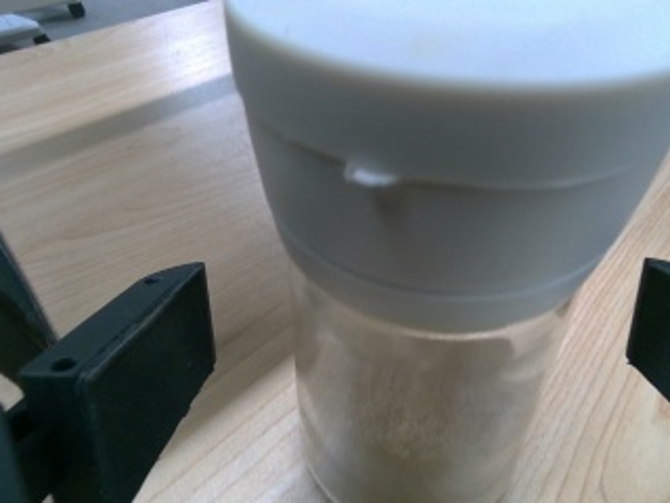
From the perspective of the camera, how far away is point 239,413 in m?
0.12

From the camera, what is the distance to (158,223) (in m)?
0.17

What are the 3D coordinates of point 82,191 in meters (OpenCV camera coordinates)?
(-0.099, -0.024, 0.188)

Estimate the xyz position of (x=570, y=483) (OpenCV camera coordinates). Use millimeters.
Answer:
(55, 54, 101)

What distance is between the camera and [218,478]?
0.11 metres

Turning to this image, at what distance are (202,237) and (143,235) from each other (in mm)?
21

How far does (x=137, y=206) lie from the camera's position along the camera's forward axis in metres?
0.18

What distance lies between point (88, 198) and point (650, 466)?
204mm

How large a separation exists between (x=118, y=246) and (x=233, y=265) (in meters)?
0.04

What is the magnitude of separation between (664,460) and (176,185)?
18.4 centimetres

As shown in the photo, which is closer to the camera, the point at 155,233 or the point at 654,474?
the point at 654,474

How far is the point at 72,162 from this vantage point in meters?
0.20

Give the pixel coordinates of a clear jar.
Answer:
(453, 260)

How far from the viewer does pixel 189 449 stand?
0.381 ft

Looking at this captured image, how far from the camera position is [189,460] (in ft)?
0.38

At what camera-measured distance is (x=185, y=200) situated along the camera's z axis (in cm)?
18.2
